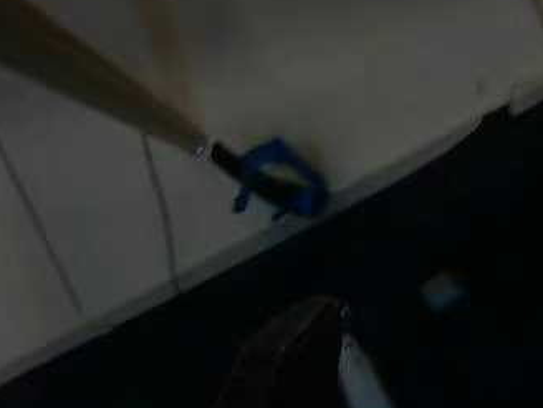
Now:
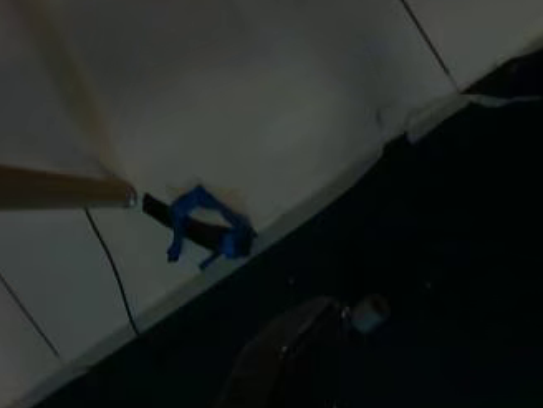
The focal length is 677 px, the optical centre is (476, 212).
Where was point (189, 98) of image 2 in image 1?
[283, 47]
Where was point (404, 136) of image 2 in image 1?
[506, 109]
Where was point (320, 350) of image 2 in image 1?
on the gripper
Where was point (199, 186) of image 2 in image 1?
[277, 139]
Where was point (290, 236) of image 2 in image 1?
[369, 200]
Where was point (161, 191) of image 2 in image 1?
[235, 140]
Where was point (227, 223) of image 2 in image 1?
[302, 180]
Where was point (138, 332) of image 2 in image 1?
[180, 290]
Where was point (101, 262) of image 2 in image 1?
[152, 210]
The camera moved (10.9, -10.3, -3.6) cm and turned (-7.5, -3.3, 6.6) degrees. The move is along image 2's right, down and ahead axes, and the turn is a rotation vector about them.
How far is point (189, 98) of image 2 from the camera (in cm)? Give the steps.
In image 1: (283, 47)
Lens distortion: small
Corrected for the turn = (283, 47) rotated by (7.5, 3.3, -6.6) degrees = (295, -25)
Shift in y = -25 - 98 = -123 px
Pixels from centre = -25 - 212 = -237 px
Depth = (focal length × move down - pixels from centre × move ahead) / shift = (677 × (-10.3) - (-237) × (-3.6)) / (-123) = (-6973.1 - 853.2) / (-123) = -7826.3 / (-123) = 63.6 cm
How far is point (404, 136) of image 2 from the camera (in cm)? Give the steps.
In image 1: (506, 109)
Lens distortion: small
Corrected for the turn = (506, 109) rotated by (7.5, 3.3, -6.6) degrees = (529, 10)
Shift in y = 10 - 136 = -126 px
Pixels from centre = 10 - 212 = -202 px
Depth = (focal length × move down - pixels from centre × move ahead) / shift = (677 × (-10.3) - (-202) × (-3.6)) / (-126) = (-6973.1 - 727.2) / (-126) = -7700.3 / (-126) = 61.1 cm
